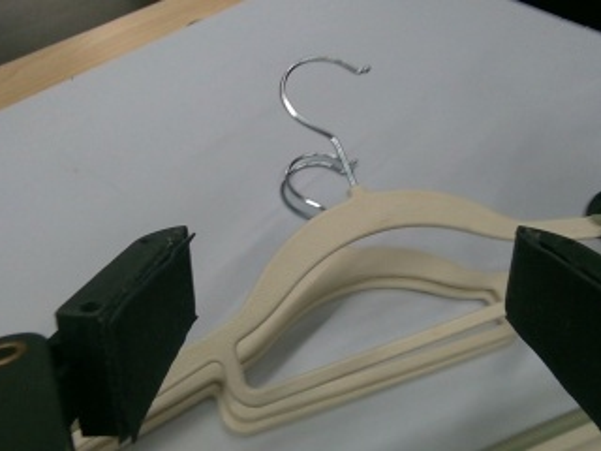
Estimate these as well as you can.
(1) Please report the distance between the lens and the spot at pixel x=509, y=81. Give it in inches. A rough figure will do. Use a full sentence.
Solution: The depth of the spot at pixel x=509, y=81 is 13 inches.
(2) Say how far the spot at pixel x=594, y=222 is from the spot at pixel x=331, y=382. Give it in inches. A rough figure will do. Use a full sentence.
Solution: The estimated distance from the spot at pixel x=331, y=382 to the spot at pixel x=594, y=222 is 6 inches.
(3) Calculate the distance from the spot at pixel x=141, y=128 to the spot at pixel x=524, y=171. Give it in inches. A rough figure will do. Use a full sentence.
Solution: The distance separating the spot at pixel x=141, y=128 and the spot at pixel x=524, y=171 is roughly 11 inches.
(4) What's the range from the camera to the spot at pixel x=594, y=222 in inches? A rough figure will do. Use a full sentence.
Solution: The spot at pixel x=594, y=222 appears at a camera distance of 7 inches.
(5) At what distance from the camera does the spot at pixel x=524, y=171 appear in inches? A rough figure will do. Use a full sentence.
Solution: The spot at pixel x=524, y=171 appears at a camera distance of 11 inches.
(6) Distance of the spot at pixel x=141, y=128 from the lens in inches? A rough figure will do. Use a full sentence.
Solution: The distance from the camera to the spot at pixel x=141, y=128 is 12 inches.
(7) In this picture, how far from the camera is the spot at pixel x=446, y=217 in inches? A rough figure will do. Use a full sentence.
Solution: The spot at pixel x=446, y=217 sits 7 inches from the camera.
(8) What's the z-distance of the spot at pixel x=331, y=382 from the camera in inches? A rough figure will do. Use a full sentence.
Solution: In this image, the depth of the spot at pixel x=331, y=382 is roughly 8 inches.
